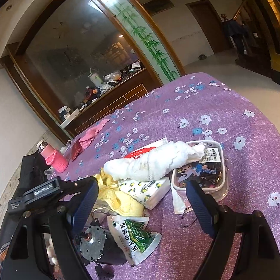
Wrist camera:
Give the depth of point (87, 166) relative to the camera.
42.2 centimetres.

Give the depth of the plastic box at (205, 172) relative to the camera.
13.8 centimetres.

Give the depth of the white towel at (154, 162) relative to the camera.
17.3 centimetres.

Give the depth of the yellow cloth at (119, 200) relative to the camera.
18.0 centimetres.

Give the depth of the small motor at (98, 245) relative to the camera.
12.0 centimetres.

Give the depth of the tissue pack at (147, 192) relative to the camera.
17.6 centimetres.

